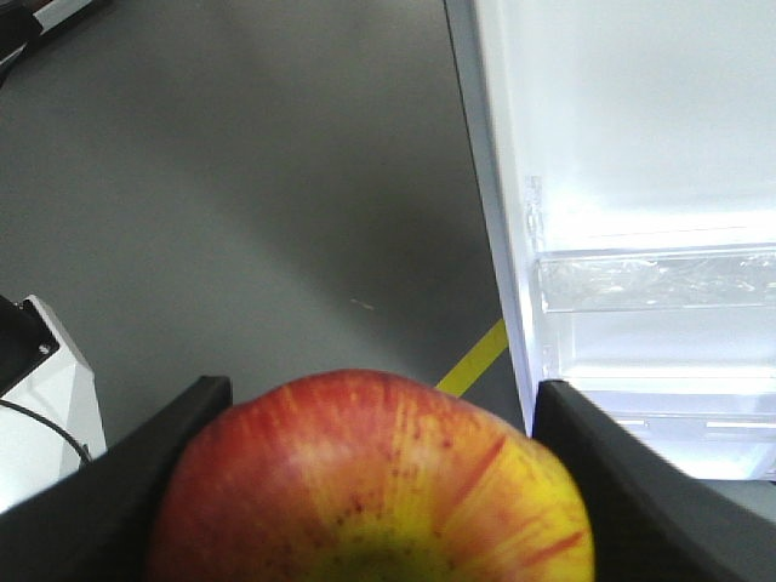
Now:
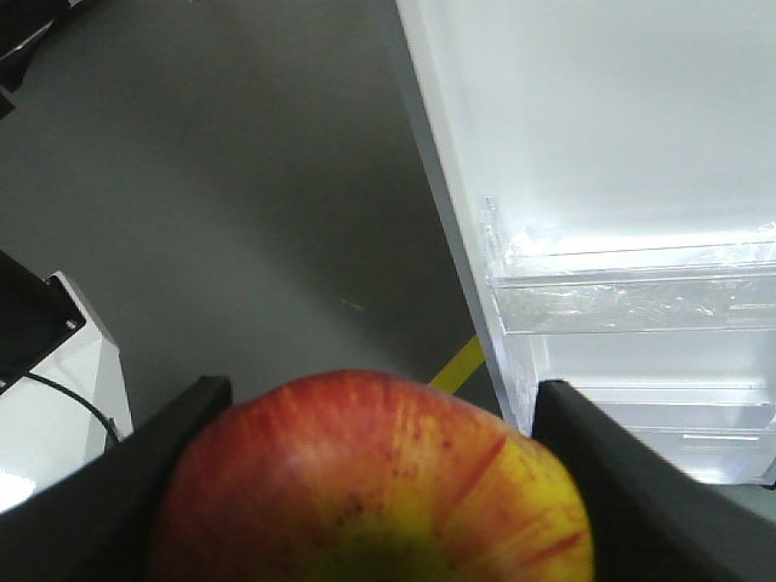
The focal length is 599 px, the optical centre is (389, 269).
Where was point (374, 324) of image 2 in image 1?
[383, 324]
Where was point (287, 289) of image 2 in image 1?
[295, 290]
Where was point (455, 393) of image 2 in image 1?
[463, 392]
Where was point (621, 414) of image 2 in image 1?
[642, 404]
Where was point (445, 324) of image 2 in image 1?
[454, 324]
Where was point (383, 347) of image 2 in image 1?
[393, 347]
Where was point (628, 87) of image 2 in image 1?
[679, 66]
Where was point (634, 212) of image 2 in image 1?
[674, 192]
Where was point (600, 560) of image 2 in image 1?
on the gripper
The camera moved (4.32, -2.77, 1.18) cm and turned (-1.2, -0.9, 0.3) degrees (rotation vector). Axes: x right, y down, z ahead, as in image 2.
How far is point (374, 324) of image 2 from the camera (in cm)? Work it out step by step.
Same point in image 1: (383, 324)
Lens distortion: small
Corrected for the turn = (383, 324) rotated by (1.2, 0.9, -0.3) degrees = (393, 311)
Disparity in x = 393 - 374 = 19 px
Pixels from centre = 393 - 389 = 4 px
Depth = (focal length * move right - pixels from centre * move ahead) / disparity = (599 * 4.32 - 4 * 1.18) / 19 = (2587.68 - 4.72) / 19 = 2582.96 / 19 = 135.9 cm
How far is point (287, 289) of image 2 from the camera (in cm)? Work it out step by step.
Same point in image 1: (295, 290)
Lens distortion: small
Corrected for the turn = (295, 290) rotated by (1.2, 0.9, -0.3) degrees = (305, 278)
Disparity in x = 305 - 287 = 18 px
Pixels from centre = 305 - 389 = -84 px
Depth = (focal length * move right - pixels from centre * move ahead) / disparity = (599 * 4.32 - (-84) * 1.18) / 18 = (2587.68 - (-99.12)) / 18 = 2686.8 / 18 = 149.3 cm
